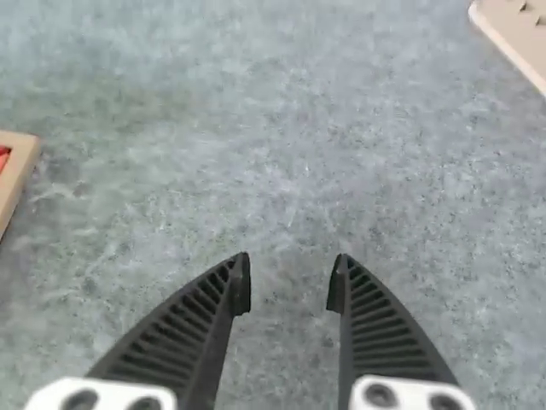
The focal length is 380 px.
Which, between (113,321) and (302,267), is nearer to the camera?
(113,321)

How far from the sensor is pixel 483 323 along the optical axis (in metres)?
0.211

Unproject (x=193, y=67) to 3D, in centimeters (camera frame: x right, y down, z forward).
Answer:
(-5.9, -9.2, 25.9)

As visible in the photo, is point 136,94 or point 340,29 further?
point 340,29

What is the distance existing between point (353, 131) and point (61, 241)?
7.20 inches

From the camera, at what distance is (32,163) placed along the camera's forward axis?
0.212 m

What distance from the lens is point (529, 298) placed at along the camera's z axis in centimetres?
22.0

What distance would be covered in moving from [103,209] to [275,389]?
130 millimetres

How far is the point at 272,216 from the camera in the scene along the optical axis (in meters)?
0.221

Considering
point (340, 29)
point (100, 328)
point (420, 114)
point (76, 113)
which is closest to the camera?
point (100, 328)

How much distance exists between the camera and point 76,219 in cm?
20.6

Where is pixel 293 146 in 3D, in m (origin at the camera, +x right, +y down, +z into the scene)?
(0.008, -0.037, 0.243)

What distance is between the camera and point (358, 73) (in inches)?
10.85

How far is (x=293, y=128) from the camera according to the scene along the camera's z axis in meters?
0.249

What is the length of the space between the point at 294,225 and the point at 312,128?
0.069 meters

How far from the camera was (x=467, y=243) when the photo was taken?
0.753ft

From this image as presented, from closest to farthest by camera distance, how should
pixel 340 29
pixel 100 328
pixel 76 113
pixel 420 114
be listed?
pixel 100 328
pixel 76 113
pixel 420 114
pixel 340 29

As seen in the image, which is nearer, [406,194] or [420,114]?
[406,194]

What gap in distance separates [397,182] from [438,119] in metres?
0.063

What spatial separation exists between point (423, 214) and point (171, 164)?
0.154 m

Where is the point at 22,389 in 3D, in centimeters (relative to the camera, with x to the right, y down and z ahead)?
(-11.6, 8.2, 17.1)

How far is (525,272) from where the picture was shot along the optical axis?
226mm

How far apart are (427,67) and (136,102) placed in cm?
20.8
